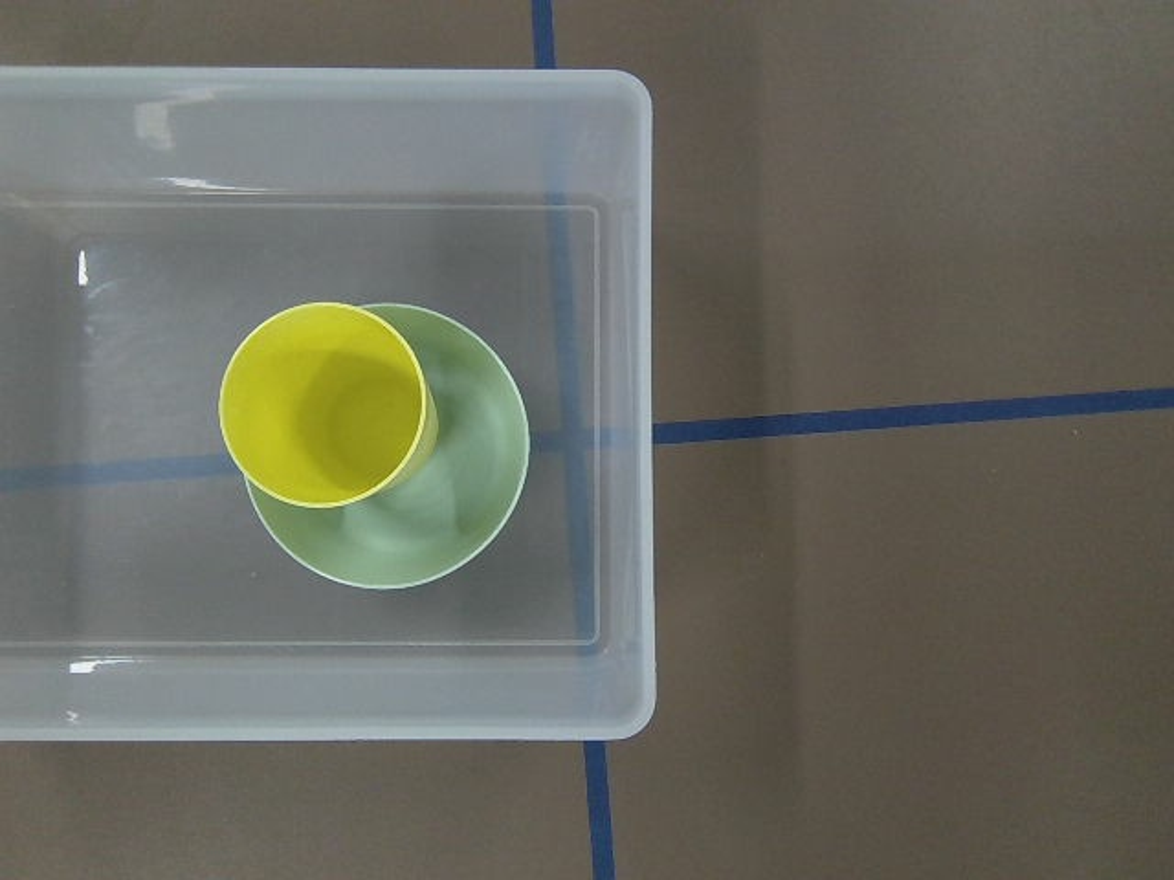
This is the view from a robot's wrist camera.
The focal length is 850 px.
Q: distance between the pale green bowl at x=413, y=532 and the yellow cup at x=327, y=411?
7 centimetres

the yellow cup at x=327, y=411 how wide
The yellow cup at x=327, y=411: about 9 centimetres.

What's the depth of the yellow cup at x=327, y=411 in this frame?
Roughly 39 centimetres from the viewpoint.

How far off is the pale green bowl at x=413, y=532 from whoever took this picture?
Close to 40 centimetres.

